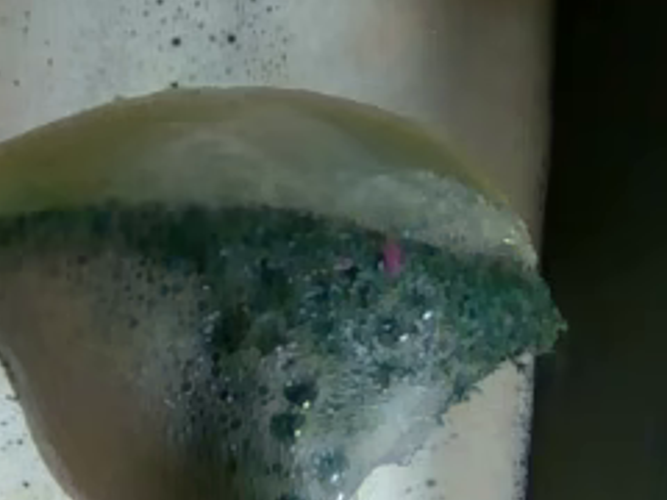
Of point (407, 420) and point (596, 26), the more remote from the camera is point (596, 26).
Point (243, 437) appears at a camera distance of 8 cm.
A straight line from point (232, 176) to point (407, 420) would be 3 cm long.
Of point (421, 70) and point (232, 176), the camera is farther from point (421, 70).
